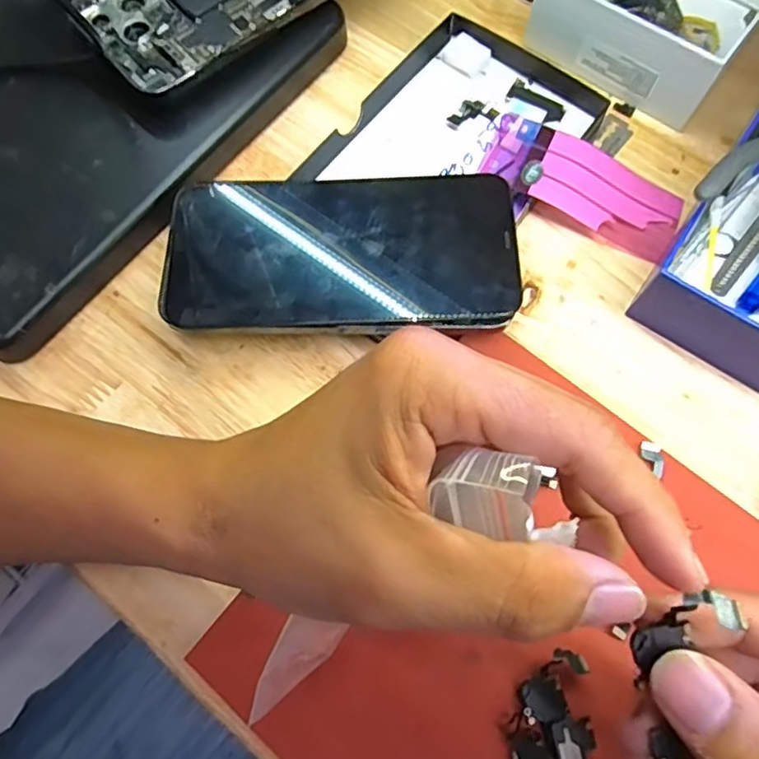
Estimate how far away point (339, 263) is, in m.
0.272
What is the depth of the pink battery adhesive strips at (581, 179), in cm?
30.5
